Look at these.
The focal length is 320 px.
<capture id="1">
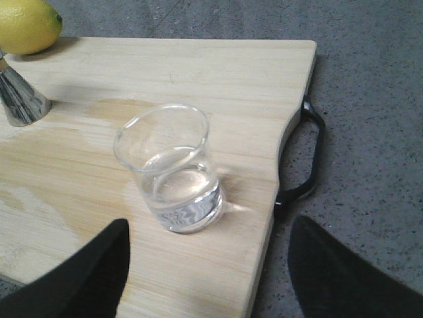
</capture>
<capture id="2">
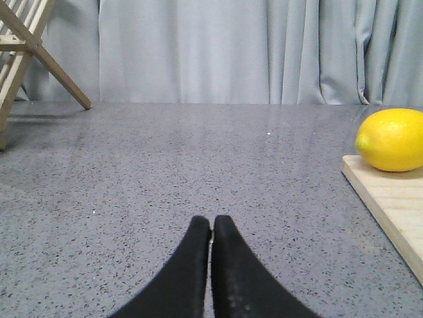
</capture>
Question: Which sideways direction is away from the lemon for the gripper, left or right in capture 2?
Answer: left

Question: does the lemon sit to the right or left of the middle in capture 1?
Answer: left

